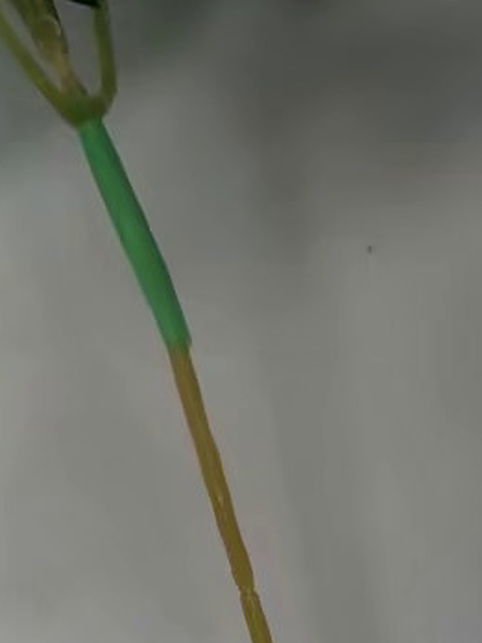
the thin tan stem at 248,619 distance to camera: 12 centimeters
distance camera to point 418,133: 12 centimeters
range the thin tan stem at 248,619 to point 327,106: 9 centimeters
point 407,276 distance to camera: 12 centimeters
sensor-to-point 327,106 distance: 12 centimeters
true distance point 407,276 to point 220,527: 5 centimeters
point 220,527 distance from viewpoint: 12 centimeters
